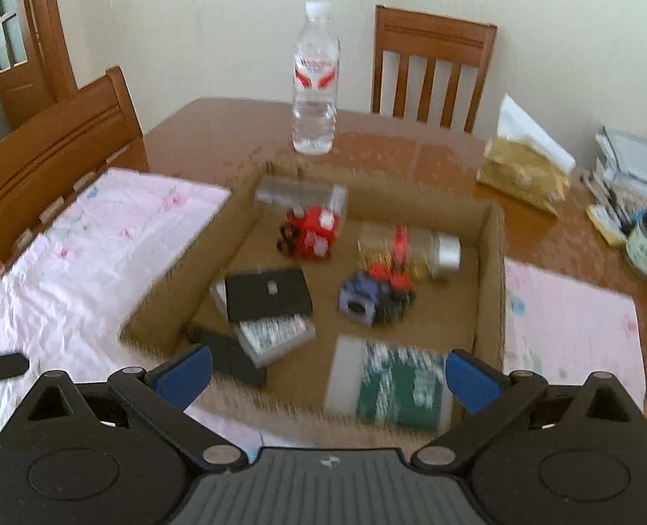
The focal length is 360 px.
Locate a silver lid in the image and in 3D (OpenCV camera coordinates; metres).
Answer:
[447, 253], at (0.109, -0.008, 0.309)

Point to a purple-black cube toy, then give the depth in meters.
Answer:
(372,304), 0.278 meters

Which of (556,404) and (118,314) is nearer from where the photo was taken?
(556,404)

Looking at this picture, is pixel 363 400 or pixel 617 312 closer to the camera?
pixel 363 400

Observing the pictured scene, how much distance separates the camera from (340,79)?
3.947 feet

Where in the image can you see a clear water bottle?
[314,87]

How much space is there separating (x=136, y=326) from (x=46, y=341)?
0.17 metres

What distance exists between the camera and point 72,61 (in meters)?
1.40

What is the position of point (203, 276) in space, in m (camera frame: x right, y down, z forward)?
(-0.108, 0.012, 0.314)

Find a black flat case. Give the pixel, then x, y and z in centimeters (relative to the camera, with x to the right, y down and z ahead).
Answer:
(265, 295), at (-4.6, 2.6, 29.0)

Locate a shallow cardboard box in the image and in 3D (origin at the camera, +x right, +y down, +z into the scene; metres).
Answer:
(170,302), at (-0.122, 0.032, 0.272)

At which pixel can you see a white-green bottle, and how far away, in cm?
(390, 388), 22.2 cm

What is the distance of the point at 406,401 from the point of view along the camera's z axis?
0.22 m

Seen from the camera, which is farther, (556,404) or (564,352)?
(564,352)

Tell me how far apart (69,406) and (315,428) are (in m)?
0.17

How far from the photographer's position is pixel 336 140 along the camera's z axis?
0.55m

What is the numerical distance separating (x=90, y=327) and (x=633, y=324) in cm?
59.5

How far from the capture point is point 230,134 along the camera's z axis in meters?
0.57

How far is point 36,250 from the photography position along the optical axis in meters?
0.38

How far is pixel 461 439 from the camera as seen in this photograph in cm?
6.0

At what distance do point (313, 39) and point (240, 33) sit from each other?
1.02 m

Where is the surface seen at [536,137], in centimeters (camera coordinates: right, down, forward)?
(26.9, -15.9, 38.4)

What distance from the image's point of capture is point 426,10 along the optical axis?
0.93 metres
